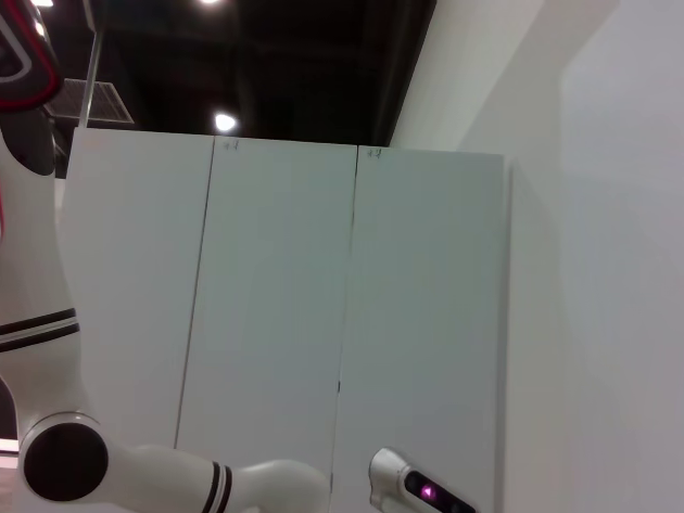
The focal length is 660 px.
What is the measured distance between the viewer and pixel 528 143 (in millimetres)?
1276

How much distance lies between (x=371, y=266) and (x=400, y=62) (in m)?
2.104

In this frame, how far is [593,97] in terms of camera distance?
0.979m

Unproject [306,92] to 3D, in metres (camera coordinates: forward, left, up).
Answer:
(4.859, 0.259, 1.208)

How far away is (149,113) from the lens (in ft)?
17.121

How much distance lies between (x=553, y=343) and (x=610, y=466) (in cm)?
26.1

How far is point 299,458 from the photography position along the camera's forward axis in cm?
131.7

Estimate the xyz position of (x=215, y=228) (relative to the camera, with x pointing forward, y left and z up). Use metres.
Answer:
(1.428, 0.274, 0.061)

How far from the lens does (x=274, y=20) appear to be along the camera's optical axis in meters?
4.282

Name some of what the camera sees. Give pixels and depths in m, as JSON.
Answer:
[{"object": "black ceiling", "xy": [299, 63], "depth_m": 4.605}]

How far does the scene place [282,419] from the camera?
52.55 inches

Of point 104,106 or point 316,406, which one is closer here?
point 316,406

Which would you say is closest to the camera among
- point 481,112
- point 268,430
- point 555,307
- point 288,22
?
point 555,307

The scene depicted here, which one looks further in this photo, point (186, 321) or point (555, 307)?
point (186, 321)

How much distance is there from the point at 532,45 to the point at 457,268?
472 millimetres

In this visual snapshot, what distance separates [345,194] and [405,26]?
6.103 ft

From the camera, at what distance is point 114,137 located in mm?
1470

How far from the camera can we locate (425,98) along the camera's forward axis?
2592mm
